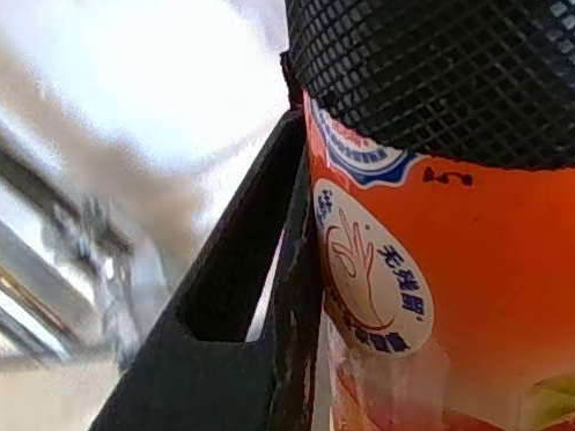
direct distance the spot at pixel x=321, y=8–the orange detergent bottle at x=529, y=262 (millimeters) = 36
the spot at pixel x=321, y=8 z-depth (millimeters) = 79
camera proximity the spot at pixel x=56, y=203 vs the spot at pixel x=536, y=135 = spot at pixel x=536, y=135
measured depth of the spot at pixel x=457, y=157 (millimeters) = 77
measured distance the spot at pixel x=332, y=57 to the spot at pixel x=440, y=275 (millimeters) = 28
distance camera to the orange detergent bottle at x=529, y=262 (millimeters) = 82
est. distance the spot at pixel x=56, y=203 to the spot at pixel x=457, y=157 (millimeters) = 395
